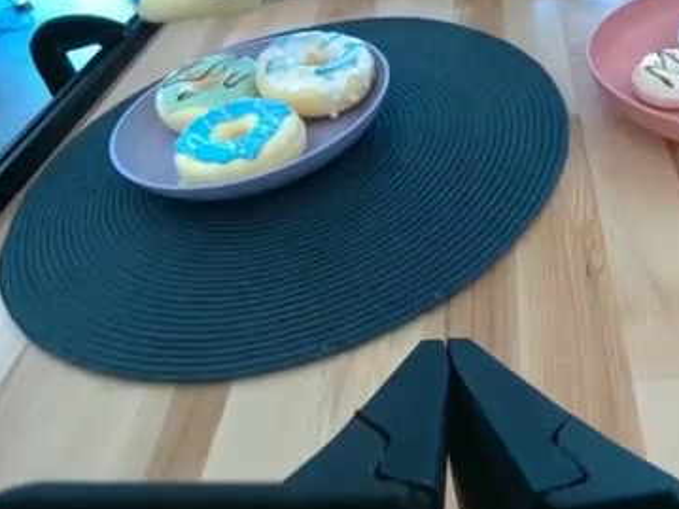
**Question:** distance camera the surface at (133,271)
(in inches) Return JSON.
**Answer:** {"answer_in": 14.6}

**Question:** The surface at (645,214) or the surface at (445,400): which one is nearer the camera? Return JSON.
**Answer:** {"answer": "surface at (445,400)"}

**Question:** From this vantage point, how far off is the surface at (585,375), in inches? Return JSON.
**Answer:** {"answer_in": 9.8}

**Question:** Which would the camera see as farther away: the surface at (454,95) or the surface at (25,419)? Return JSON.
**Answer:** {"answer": "surface at (454,95)"}

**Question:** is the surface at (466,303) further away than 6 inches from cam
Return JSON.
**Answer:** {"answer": true}

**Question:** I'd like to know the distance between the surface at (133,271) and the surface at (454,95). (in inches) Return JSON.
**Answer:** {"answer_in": 9.5}

